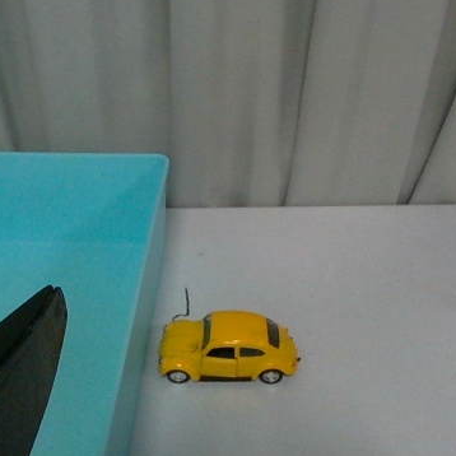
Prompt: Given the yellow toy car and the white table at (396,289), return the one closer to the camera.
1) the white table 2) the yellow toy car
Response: 2

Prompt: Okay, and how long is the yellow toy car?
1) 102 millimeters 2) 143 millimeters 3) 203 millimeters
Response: 1

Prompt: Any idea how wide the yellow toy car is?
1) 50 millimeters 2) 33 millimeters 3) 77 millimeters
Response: 1

